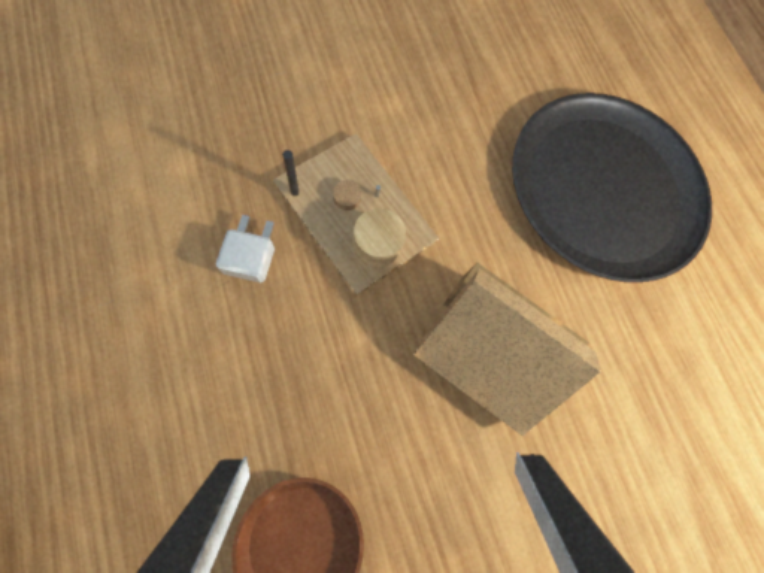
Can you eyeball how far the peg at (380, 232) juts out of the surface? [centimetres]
2.9
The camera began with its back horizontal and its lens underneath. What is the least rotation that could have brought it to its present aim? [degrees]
17
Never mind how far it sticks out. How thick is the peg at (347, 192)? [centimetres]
2.6
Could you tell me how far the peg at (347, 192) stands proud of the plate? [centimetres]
0.9
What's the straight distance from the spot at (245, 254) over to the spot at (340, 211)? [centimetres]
9.5
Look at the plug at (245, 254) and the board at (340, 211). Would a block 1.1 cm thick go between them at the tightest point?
yes
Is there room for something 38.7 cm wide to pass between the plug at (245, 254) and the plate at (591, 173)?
no
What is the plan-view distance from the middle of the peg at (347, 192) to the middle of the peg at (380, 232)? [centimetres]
5.4
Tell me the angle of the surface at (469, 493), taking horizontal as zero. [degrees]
0
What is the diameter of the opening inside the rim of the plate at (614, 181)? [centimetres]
20.8
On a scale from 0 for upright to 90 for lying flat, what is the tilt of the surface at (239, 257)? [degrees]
90
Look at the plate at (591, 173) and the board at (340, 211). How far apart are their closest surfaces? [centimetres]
8.8
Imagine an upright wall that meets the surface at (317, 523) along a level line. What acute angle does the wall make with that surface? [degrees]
90
